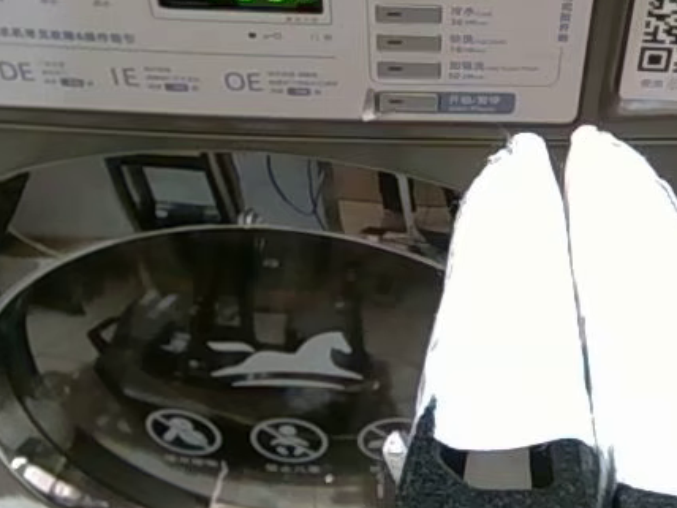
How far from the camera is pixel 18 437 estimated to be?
2.523 feet

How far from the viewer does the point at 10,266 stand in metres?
0.625

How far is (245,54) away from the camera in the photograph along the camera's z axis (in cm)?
46.5

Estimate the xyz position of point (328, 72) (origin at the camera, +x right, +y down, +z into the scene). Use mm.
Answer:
(-4, -83, 468)

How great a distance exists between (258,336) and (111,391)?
12.6 cm

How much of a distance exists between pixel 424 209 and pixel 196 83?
0.459ft

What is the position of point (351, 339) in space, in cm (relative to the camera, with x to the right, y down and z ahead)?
(1.0, 5.4, 66.3)

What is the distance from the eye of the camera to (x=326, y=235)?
1.899ft

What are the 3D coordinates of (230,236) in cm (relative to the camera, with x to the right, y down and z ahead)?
(-5.9, -1.0, 59.2)

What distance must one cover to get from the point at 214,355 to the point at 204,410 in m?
0.066

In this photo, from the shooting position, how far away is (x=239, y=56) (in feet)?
1.527

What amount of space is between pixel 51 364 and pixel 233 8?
347mm

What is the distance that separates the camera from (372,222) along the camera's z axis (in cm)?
56.2

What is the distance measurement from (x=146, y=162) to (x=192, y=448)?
0.299 metres

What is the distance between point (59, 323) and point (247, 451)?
175 millimetres

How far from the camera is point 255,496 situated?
0.816m

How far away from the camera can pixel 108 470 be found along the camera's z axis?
0.808m

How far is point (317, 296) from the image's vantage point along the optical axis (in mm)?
630
